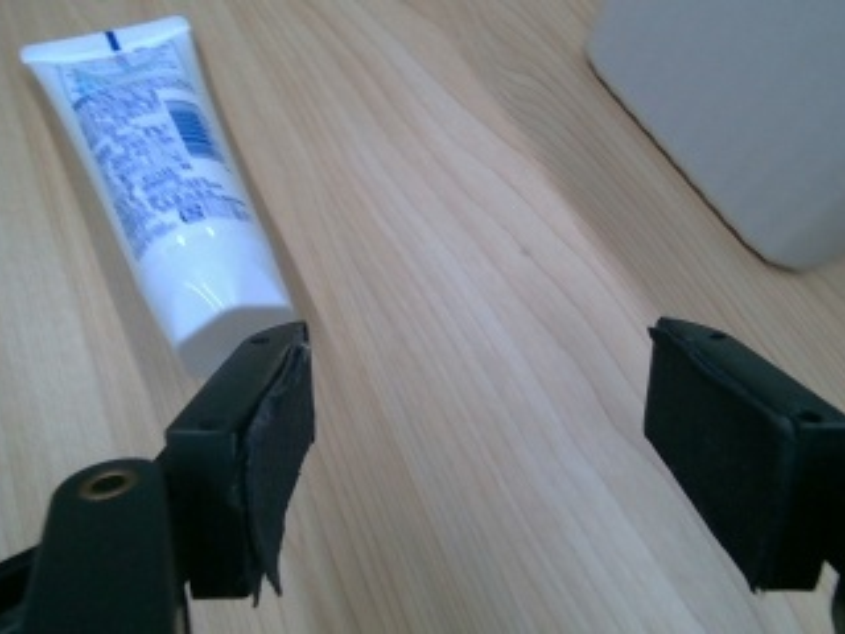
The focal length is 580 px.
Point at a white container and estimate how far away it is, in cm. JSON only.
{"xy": [827, 112], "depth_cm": 17.8}
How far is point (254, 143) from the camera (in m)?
0.22
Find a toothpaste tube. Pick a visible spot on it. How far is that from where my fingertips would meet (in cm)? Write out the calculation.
Where the fingertips would meet: pixel (480, 350), depth ~ 11.2 cm
Toothpaste tube: pixel (165, 180), depth ~ 17.9 cm
Forward = object depth - fingertip depth = 17.9 - 11.2 = 6.7 cm
Right of the fingertips ~ -9.3 cm
Down from the fingertips ~ -4.9 cm
Total distance = sqrt(forward**2 + right**2 + down**2) = sqrt(6.7**2 + (-9.3)**2 + (-4.9)**2) = 12.5 cm
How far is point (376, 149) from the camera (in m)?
0.23
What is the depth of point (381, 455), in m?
0.18
